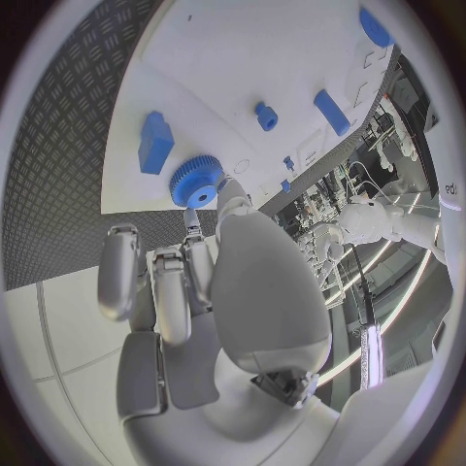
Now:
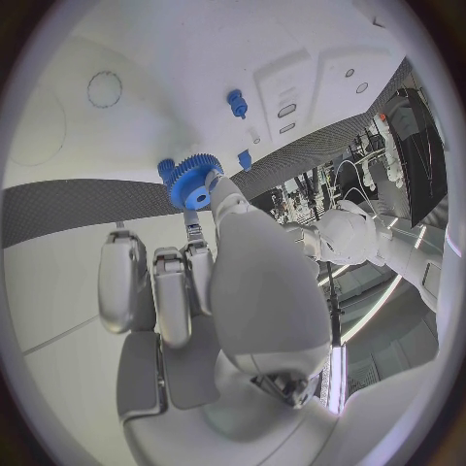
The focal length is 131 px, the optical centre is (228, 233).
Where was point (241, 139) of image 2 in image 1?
[284, 174]
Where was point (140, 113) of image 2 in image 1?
[246, 173]
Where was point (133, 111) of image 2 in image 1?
[244, 173]
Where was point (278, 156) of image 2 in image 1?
[303, 175]
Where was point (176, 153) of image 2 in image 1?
[251, 190]
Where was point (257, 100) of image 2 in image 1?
[295, 155]
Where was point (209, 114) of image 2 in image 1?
[273, 168]
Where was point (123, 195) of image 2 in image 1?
[209, 219]
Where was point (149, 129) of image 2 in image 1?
[246, 180]
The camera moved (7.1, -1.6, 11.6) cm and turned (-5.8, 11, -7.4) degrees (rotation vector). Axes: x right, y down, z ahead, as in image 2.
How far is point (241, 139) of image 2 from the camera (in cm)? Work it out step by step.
Same point in image 1: (284, 174)
Lens distortion: too large to triangulate
Depth: about 16.8 cm
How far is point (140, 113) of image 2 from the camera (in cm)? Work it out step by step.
Same point in image 1: (246, 173)
Lens distortion: too large to triangulate
Depth: about 7.2 cm
